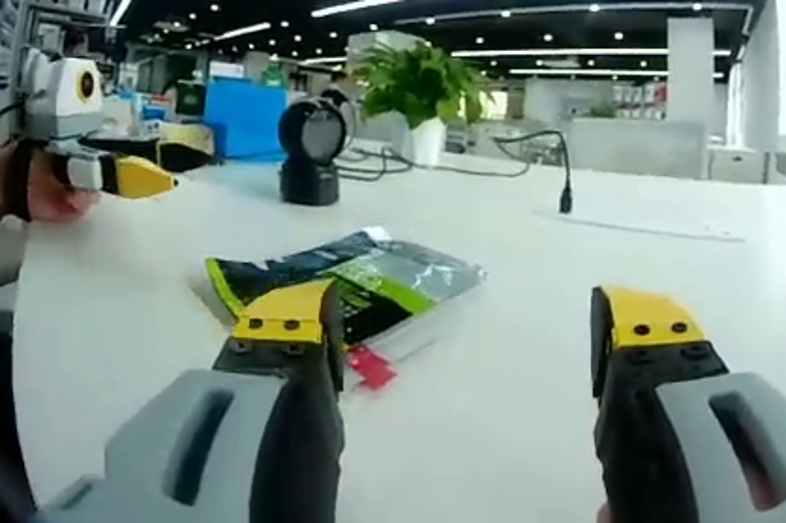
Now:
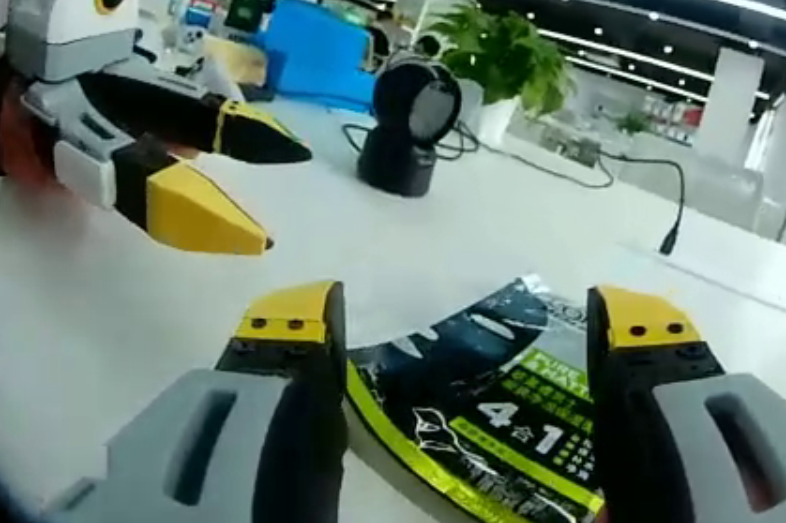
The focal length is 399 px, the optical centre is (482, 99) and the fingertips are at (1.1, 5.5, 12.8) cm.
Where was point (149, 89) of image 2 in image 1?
[117, 147]
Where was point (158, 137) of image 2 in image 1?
[124, 153]
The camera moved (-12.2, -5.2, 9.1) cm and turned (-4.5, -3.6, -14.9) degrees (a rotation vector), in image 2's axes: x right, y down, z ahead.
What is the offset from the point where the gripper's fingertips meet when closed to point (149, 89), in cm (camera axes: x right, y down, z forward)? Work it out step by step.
In image 1: (117, 147)
Lens distortion: too large to triangulate
Depth by eye ≈ 15.3 cm
Right of the camera ≈ -17.4 cm
Down from the camera ≈ -0.6 cm
From the fingertips = (right, down, depth) - fingertips = (-17.4, -0.6, 15.3) - (1.1, 5.5, 12.8) = (-18.5, -6.1, 2.5) cm
Between the fingers? no
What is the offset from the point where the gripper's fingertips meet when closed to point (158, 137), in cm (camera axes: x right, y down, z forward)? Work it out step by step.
In image 1: (124, 153)
Lens distortion: too large to triangulate
Depth by eye ≈ 15.9 cm
Right of the camera ≈ -17.3 cm
Down from the camera ≈ 2.0 cm
From the fingertips = (right, down, depth) - fingertips = (-17.3, 2.0, 15.9) - (1.1, 5.5, 12.8) = (-18.4, -3.5, 3.1) cm
Between the fingers? no
